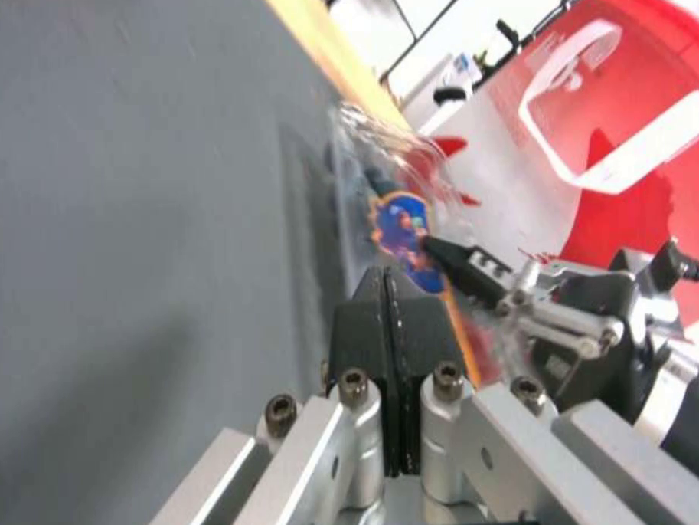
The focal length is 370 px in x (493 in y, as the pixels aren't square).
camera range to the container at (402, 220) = 26.2 centimetres
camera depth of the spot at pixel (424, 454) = 9.3 centimetres
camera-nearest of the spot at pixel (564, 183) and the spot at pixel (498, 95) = the spot at pixel (564, 183)
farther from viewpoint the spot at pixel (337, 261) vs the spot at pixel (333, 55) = the spot at pixel (333, 55)
